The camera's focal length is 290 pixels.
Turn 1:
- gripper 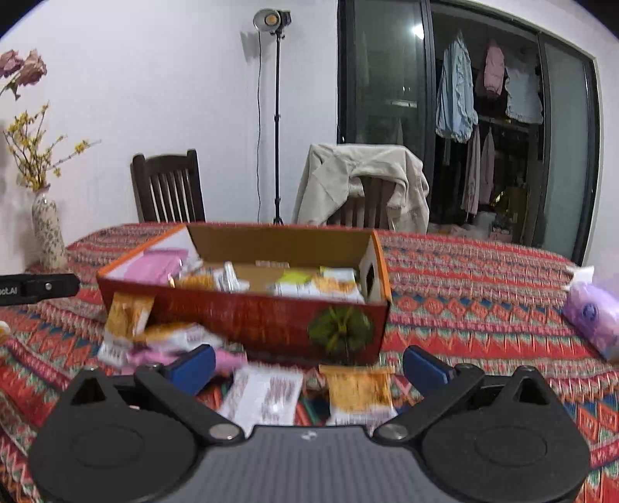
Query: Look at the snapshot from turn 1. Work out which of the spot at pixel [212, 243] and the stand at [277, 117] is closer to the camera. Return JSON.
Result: {"result": "spot at pixel [212, 243]"}
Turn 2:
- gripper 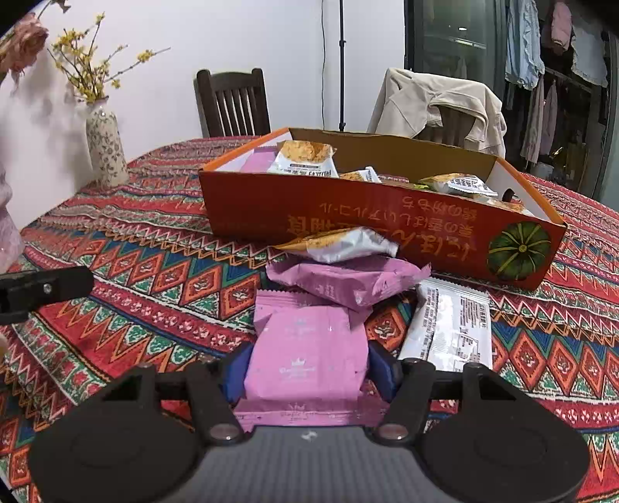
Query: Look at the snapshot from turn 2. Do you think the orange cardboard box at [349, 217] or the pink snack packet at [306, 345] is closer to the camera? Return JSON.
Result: {"result": "pink snack packet"}
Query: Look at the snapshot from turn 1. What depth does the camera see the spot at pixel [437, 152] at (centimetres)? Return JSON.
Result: {"result_cm": 266.3}
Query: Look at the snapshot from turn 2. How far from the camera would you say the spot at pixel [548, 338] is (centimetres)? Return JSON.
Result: {"result_cm": 16.2}
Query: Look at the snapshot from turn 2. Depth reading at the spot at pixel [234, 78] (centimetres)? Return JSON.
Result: {"result_cm": 84.3}
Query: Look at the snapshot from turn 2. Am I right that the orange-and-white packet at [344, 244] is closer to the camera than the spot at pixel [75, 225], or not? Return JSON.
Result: {"result": true}
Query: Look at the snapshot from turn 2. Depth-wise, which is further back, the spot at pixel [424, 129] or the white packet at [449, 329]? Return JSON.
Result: {"result": "spot at pixel [424, 129]"}
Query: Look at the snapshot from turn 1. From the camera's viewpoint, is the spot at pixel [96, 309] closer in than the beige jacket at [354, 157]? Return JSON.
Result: {"result": true}
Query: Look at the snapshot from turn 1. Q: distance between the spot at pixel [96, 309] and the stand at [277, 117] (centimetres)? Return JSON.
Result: {"result_cm": 169.3}
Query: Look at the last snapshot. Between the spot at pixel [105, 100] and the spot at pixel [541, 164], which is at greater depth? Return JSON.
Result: {"result": "spot at pixel [541, 164]"}
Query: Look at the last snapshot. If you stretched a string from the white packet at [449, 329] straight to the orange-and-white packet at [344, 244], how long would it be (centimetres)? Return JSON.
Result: {"result_cm": 8.7}
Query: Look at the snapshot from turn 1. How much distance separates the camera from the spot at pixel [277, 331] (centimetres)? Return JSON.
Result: {"result_cm": 25.7}
